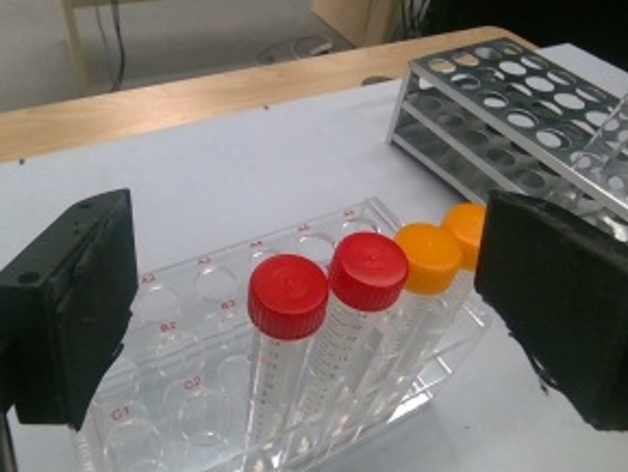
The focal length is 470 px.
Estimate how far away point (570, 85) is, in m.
0.320
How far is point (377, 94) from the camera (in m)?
0.439
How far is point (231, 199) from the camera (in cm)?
32.8
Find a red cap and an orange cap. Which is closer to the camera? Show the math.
Red cap: pixel (287, 290), depth ≈ 12.0 cm
Orange cap: pixel (429, 246), depth ≈ 14.1 cm
Compare the depths: 12.0 < 14.1
Answer: red cap
